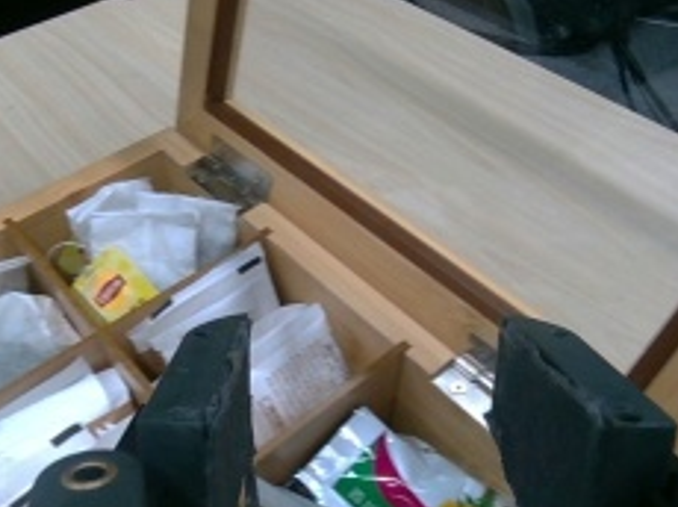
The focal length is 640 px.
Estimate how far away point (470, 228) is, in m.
0.344
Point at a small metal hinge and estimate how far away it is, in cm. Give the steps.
Location: (228, 175)
Edge pixels: (217, 199), (245, 157)
Size in pixels = √((245 - 217)² + (199 - 157)²) = 50 px
Real size ≈ 2.0 cm
Depth = focal length · real size / size in pixels = 640 · 2.0 / 50 = 25.6 cm
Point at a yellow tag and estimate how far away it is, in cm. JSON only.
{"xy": [113, 284], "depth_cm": 23.7}
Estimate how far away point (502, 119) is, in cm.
40.5
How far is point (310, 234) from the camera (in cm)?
23.5
